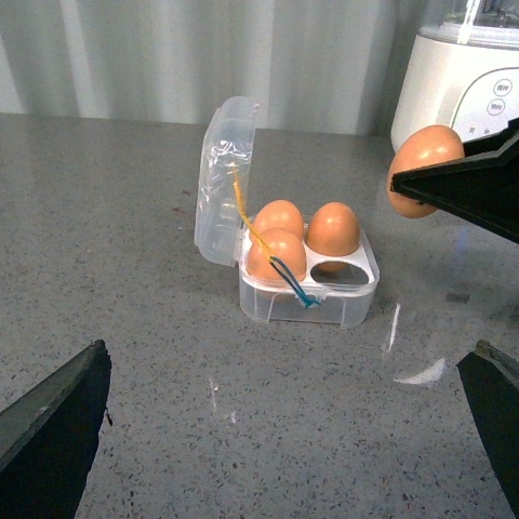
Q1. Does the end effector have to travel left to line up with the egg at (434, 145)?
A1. No

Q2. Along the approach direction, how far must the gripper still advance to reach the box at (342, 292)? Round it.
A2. 7 in

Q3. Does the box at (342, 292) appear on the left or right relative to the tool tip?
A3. Right

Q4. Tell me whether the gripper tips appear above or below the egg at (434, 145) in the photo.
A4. Below

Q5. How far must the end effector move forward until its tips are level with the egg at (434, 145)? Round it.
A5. 7 in

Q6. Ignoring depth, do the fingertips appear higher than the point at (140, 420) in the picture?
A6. Yes

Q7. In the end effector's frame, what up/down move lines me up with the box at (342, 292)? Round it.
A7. 4 in down

